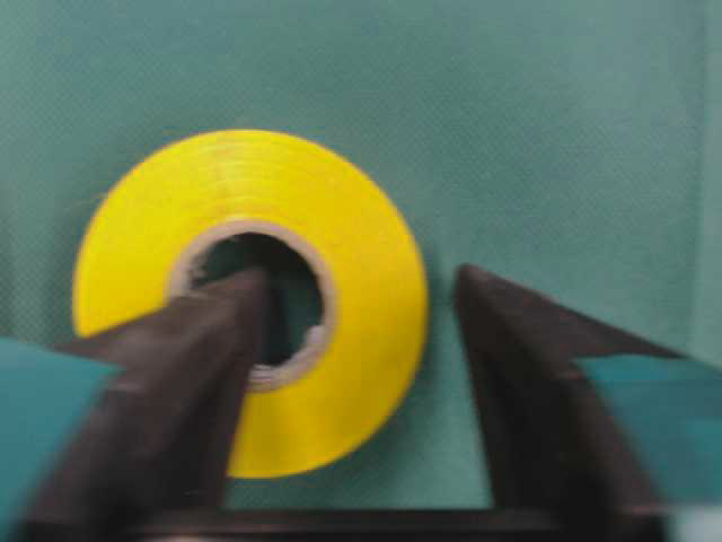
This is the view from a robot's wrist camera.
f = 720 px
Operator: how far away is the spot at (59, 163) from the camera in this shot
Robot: about 6.1 inches
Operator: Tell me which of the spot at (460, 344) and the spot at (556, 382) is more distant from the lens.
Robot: the spot at (460, 344)
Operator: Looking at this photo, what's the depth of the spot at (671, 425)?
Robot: about 3.5 inches
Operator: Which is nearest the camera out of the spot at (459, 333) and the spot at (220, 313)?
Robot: the spot at (220, 313)
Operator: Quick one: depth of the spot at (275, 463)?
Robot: about 5.6 inches
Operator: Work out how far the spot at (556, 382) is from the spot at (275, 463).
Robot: about 2.6 inches
